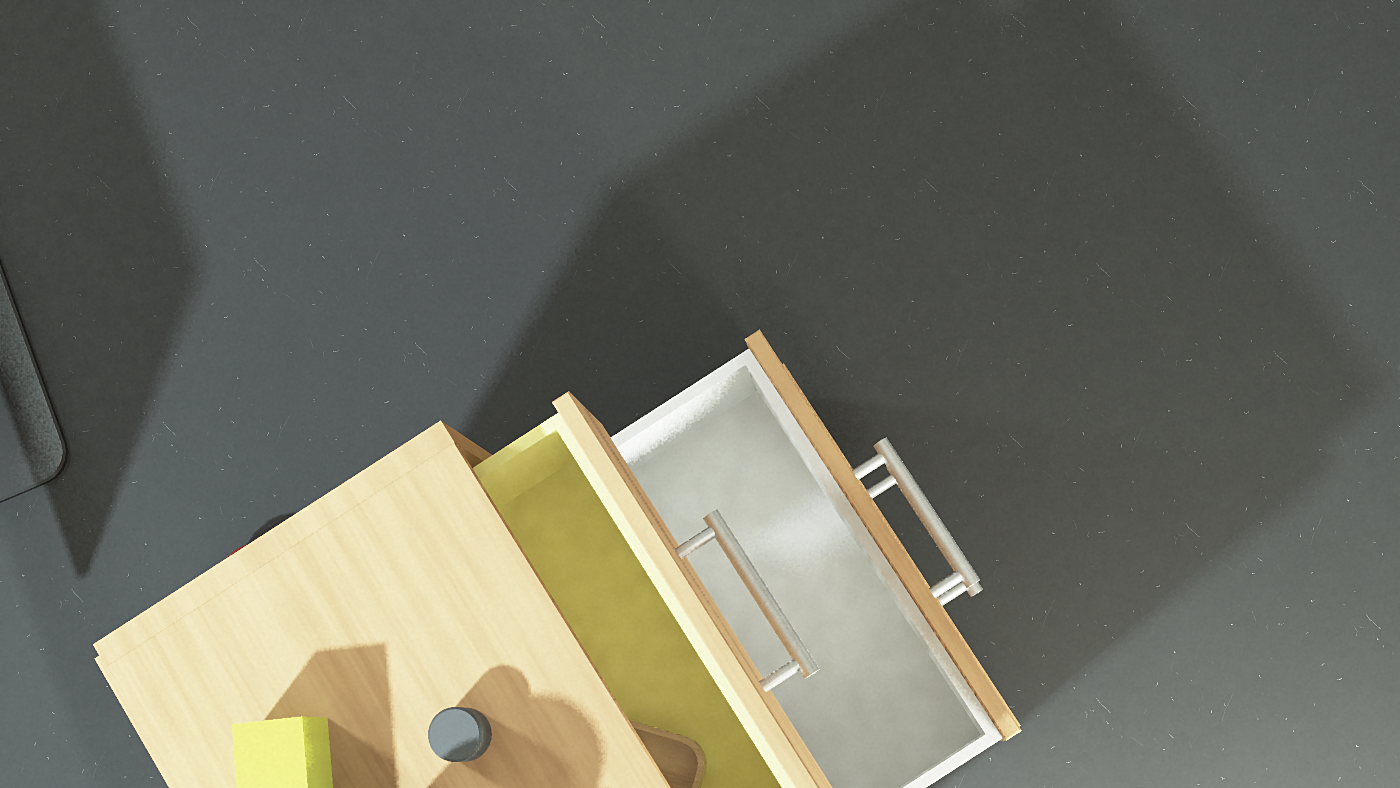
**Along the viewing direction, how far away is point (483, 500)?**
1.4m

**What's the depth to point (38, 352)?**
2.0m

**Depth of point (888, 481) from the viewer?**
1.8m

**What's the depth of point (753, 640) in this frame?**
1.7m

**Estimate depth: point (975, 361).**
1.9m

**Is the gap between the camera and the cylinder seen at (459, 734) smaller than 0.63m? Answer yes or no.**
No

